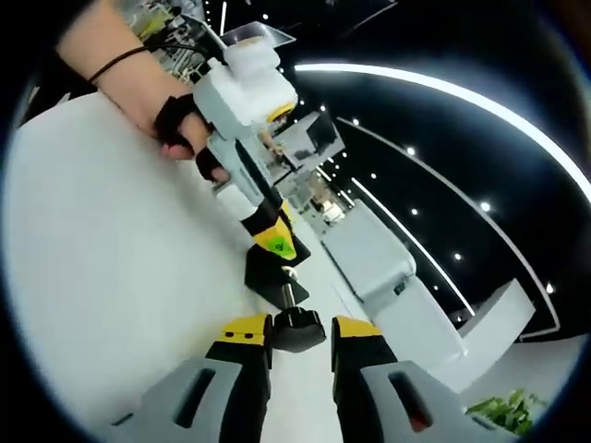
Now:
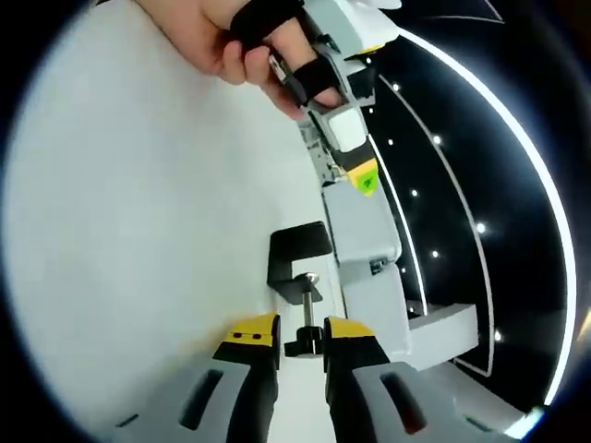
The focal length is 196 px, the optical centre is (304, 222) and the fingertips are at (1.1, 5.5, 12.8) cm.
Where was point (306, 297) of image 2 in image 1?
[285, 288]
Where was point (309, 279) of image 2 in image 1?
[286, 272]
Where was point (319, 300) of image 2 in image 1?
[306, 296]
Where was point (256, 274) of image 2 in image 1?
[234, 282]
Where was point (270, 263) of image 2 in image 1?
[247, 273]
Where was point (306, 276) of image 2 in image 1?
[281, 270]
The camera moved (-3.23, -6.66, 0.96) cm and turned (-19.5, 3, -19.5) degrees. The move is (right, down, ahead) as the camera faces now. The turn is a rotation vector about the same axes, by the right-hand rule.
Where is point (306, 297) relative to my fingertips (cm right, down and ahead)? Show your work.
In image 1: (285, 288)
Lens distortion: small
Corrected for the turn = (285, 288) rotated by (19.5, -3, 19.5) degrees = (267, 209)
Disparity in y = 209 - 297 = -88 px
Pixels from centre = 209 - 222 = -13 px
Depth = (focal length · move down - pixels from centre · move ahead) / disparity = (196 · (-6.66) - (-13) · 0.96) / (-88) = (-1305.36 - (-12.48)) / (-88) = -1292.88 / (-88) = 14.7 cm
Right of the camera ≈ 0.1 cm
Down from the camera ≈ 6.0 cm
Offset = (right, down, depth) - fingertips = (0.1, 6.0, 14.7) - (1.1, 5.5, 12.8) = (-1.0, 0.5, 1.9) cm
Between the fingers? no
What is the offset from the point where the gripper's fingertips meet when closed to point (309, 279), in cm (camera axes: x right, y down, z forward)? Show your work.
In image 1: (286, 272)
Lens distortion: small
Corrected for the turn = (286, 272) rotated by (19.5, -3, 19.5) degrees = (272, 195)
Disparity in y = 195 - 279 = -84 px
Pixels from centre = 195 - 222 = -27 px
Depth = (focal length · move down - pixels from centre · move ahead) / disparity = (196 · (-6.66) - (-27) · 0.96) / (-84) = (-1305.36 - (-25.92)) / (-84) = -1279.44 / (-84) = 15.2 cm
Right of the camera ≈ 0.4 cm
Down from the camera ≈ 4.6 cm
Offset = (right, down, depth) - fingertips = (0.4, 4.6, 15.2) - (1.1, 5.5, 12.8) = (-0.7, -0.9, 2.4) cm
Between the fingers? no
